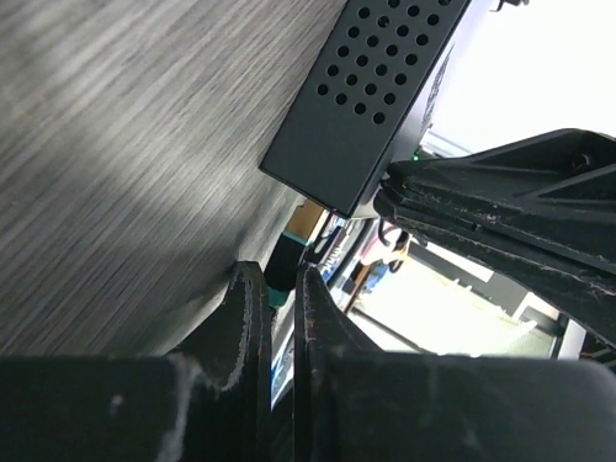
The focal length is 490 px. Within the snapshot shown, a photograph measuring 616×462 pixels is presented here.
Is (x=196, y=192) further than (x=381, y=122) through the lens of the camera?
No

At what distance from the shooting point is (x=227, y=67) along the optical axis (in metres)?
0.075

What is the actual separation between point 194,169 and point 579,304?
0.360 ft

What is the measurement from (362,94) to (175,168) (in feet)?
0.172

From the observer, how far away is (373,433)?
3.2 centimetres

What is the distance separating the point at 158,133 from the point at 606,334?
12.8 cm

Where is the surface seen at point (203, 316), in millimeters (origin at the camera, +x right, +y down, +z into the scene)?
(-31, 25, 143)

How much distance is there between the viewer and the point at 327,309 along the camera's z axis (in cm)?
10.1

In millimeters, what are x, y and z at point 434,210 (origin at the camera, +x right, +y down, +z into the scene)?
(35, -6, 137)

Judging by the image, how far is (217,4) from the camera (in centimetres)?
6.3

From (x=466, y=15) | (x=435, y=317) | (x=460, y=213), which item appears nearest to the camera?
(x=466, y=15)

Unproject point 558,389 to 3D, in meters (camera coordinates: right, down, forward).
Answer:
(0.017, 0.011, 0.034)

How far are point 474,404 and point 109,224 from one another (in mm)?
54

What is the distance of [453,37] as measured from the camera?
0.365ft

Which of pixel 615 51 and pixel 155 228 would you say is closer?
pixel 155 228

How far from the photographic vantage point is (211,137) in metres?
0.083

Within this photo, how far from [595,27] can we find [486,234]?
692 mm

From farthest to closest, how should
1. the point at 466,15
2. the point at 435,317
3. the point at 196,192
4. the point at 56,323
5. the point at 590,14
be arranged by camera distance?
the point at 435,317, the point at 590,14, the point at 466,15, the point at 196,192, the point at 56,323

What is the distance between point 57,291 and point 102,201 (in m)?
0.014

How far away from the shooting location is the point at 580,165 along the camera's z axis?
16.6 centimetres

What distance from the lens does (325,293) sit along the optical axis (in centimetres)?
11.3

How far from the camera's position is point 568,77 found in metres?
0.748

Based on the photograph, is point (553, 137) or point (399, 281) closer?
point (553, 137)
